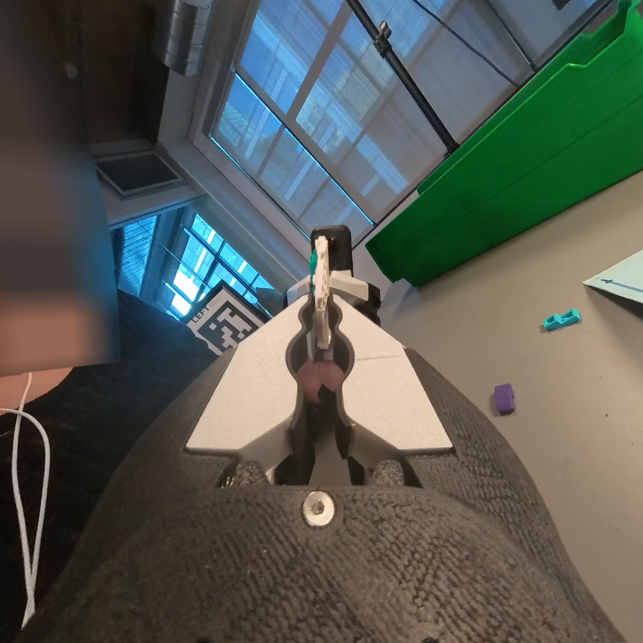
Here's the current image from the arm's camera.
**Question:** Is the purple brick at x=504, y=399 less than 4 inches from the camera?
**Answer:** No.

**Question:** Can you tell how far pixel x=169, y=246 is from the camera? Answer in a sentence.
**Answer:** From the viewpoint of this photo, pixel x=169, y=246 is 166.8 inches away.

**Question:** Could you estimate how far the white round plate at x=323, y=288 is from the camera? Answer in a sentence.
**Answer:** The white round plate at x=323, y=288 appears at a camera distance of 5.2 inches.

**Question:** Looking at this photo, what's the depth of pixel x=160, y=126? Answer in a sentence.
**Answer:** From the lens, pixel x=160, y=126 is about 107.0 inches away.

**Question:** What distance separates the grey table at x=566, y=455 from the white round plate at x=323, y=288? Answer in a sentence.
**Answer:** Measured in 3D, the distance from the grey table at x=566, y=455 to the white round plate at x=323, y=288 is 4.9 inches.

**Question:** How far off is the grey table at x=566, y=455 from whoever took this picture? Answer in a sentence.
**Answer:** In this image, the depth of the grey table at x=566, y=455 is roughly 4.4 inches.

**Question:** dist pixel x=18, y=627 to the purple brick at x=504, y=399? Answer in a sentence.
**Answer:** Measured in 3D, the distance from pixel x=18, y=627 to the purple brick at x=504, y=399 is 9.4 inches.

